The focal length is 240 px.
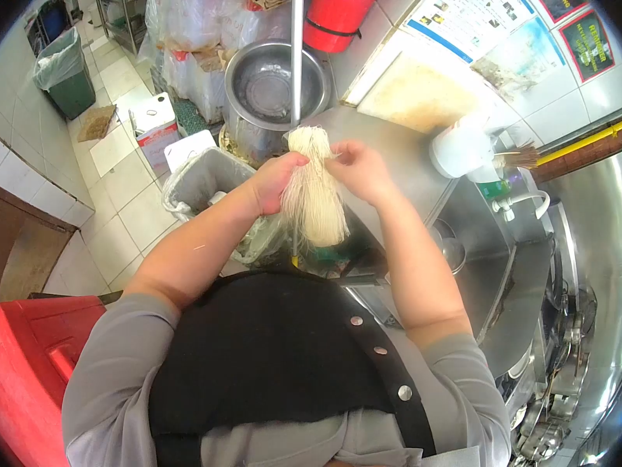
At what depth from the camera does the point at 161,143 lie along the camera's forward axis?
39.16 inches

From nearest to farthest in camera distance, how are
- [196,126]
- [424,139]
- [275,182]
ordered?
1. [275,182]
2. [424,139]
3. [196,126]

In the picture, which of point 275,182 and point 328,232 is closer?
point 275,182

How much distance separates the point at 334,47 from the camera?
47.8 centimetres

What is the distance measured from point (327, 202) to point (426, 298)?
22.3 cm

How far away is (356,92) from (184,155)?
0.77 metres

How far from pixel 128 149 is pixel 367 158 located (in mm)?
1527

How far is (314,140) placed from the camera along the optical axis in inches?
15.23

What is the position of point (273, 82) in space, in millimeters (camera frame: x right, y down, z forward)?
(-121, -488, 654)

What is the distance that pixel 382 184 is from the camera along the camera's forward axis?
0.33 meters

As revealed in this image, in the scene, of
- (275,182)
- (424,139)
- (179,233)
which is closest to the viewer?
(179,233)

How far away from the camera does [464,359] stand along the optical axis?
211 millimetres

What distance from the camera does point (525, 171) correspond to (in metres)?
0.60

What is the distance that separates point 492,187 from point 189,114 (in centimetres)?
139.7

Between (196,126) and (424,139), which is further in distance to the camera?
(196,126)

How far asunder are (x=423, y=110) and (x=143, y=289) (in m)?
0.77

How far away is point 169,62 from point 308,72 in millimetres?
744

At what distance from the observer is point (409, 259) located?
31.9cm

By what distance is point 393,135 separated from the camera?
65.5 centimetres

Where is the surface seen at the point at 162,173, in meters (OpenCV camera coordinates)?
(-0.864, -0.358, 1.172)

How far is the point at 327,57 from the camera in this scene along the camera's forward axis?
26.02 inches

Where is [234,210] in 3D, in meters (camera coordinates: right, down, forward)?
(-0.108, -0.032, 0.325)
